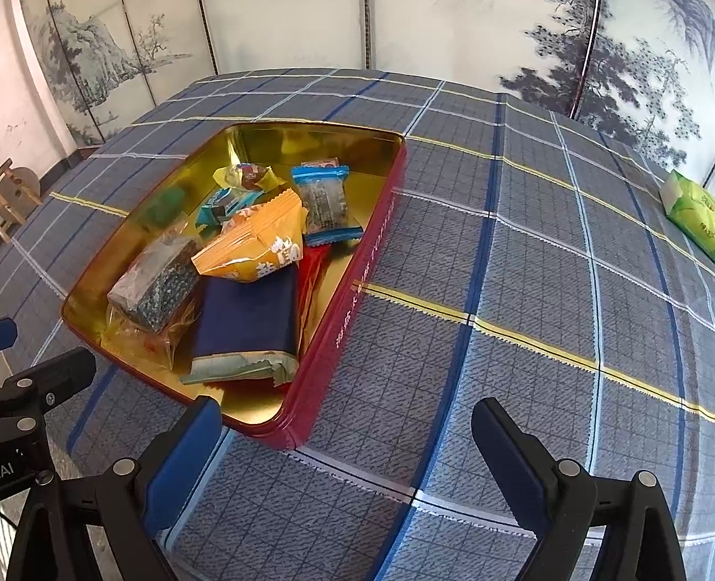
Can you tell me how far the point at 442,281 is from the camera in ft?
0.684

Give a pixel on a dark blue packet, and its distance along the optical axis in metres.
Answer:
[244,320], 0.157 metres

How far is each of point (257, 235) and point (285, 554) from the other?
0.160 metres

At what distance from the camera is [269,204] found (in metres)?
0.157

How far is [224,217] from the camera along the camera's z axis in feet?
0.689

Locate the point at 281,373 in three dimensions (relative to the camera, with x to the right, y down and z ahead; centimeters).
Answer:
(-3.6, 3.9, 14.6)

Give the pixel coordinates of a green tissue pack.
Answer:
(698, 215)

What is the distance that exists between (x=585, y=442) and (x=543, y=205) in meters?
0.214

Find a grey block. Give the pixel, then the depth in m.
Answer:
(155,283), 0.146 m

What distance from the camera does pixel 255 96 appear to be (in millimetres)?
452

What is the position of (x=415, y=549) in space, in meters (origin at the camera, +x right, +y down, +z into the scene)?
(0.030, 0.123, 0.114)

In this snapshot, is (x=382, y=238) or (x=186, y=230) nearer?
(x=382, y=238)

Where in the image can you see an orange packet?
(254,246)

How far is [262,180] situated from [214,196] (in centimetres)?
4.6

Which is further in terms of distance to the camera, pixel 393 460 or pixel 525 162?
pixel 525 162

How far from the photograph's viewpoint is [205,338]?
0.151 m

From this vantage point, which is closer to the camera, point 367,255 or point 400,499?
point 400,499

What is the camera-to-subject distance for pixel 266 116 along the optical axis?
0.386 metres

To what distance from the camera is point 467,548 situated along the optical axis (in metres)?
0.113

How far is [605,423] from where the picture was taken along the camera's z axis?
144 millimetres

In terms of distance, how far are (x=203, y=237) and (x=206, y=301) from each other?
3.85 inches
